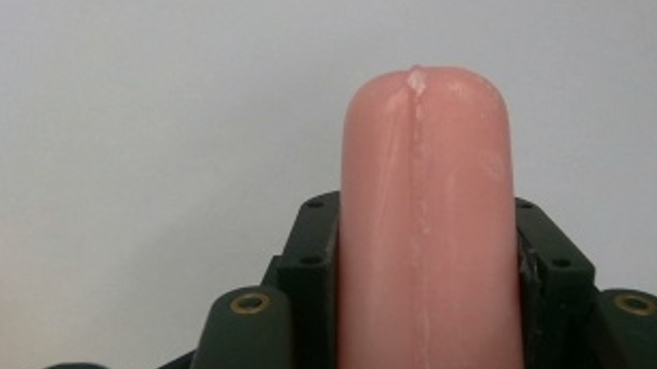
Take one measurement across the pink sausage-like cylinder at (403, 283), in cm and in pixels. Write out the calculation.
Physical span ≈ 3.1 cm
Edges: (340, 283), (516, 283)
Span in pixels = 516 − 340 = 176 px
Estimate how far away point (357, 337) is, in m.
0.079
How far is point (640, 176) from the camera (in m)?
0.205
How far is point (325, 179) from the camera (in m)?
0.200
